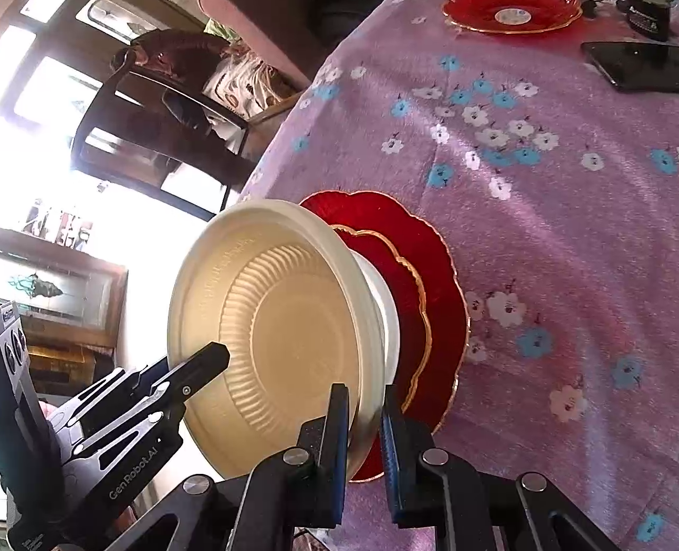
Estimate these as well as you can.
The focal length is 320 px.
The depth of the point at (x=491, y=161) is 8.4 in.
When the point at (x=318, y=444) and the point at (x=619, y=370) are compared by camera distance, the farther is the point at (x=619, y=370).
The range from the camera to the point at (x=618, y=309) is 5.6 in.
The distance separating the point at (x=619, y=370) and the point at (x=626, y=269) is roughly 2.5 in.
